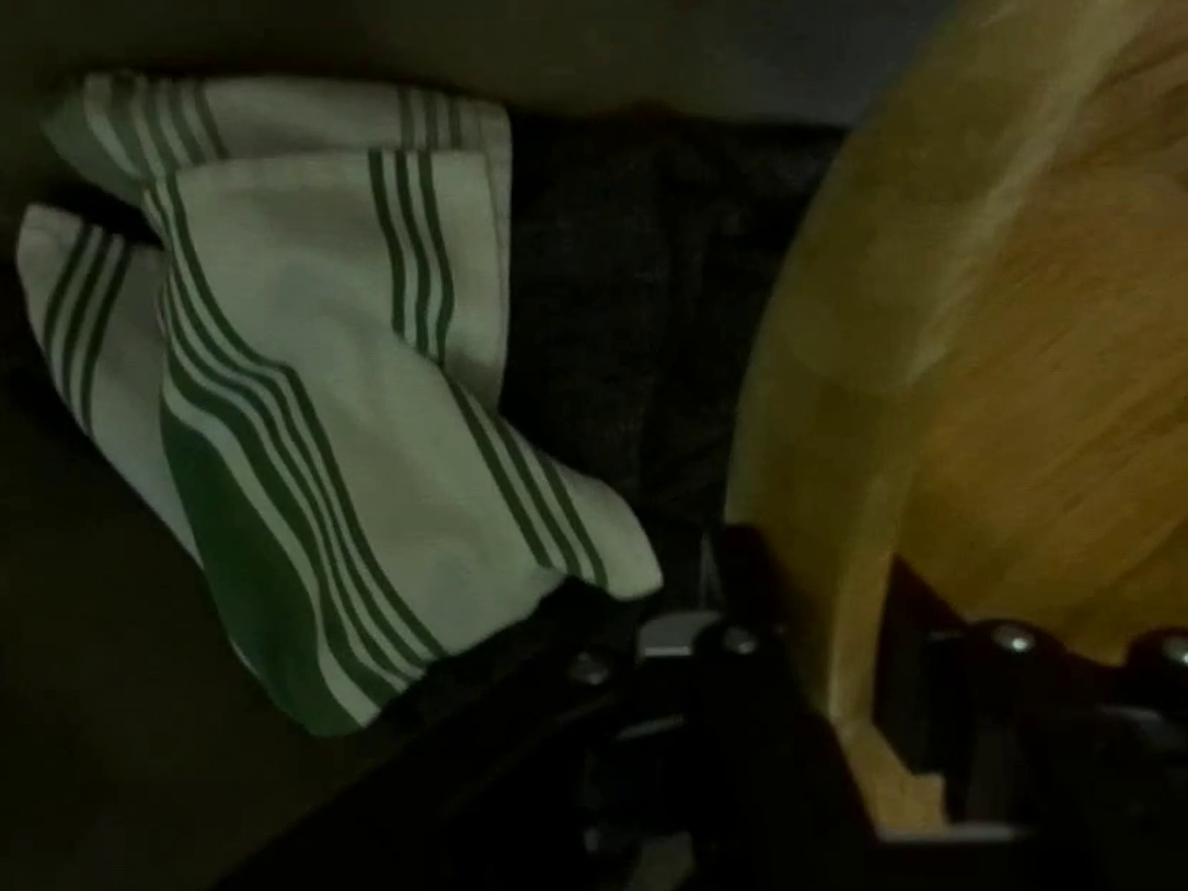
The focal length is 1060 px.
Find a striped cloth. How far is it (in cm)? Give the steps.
Pixel: (273, 343)
Edges: (221, 80), (421, 673)
Size in the image = sqrt((421 - 221)^2 + (673 - 80)^2) = 626 px
Actual size: about 29.7 cm
Distance = focal length * actual size / size in the image = 1060 * 29.7 / 626 = 50.3 cm
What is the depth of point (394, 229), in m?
0.490
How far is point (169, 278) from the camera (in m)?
0.492
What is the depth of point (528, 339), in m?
0.532
